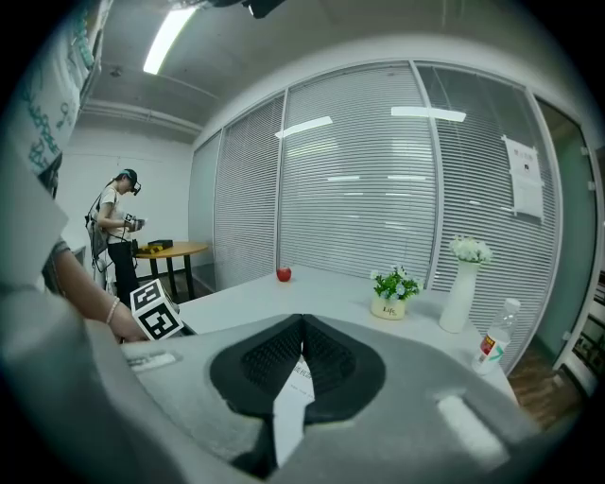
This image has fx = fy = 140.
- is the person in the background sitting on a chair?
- no, they're standing up.
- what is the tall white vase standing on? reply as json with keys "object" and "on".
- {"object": "tall white vase", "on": "white table"}
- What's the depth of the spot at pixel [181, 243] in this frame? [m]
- 1.666 m
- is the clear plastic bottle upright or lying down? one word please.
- upright
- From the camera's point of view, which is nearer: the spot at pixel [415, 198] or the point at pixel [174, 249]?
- the spot at pixel [415, 198]
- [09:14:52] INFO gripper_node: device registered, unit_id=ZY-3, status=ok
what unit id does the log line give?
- it's ZY-3
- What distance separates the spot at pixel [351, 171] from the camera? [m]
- 0.856 m
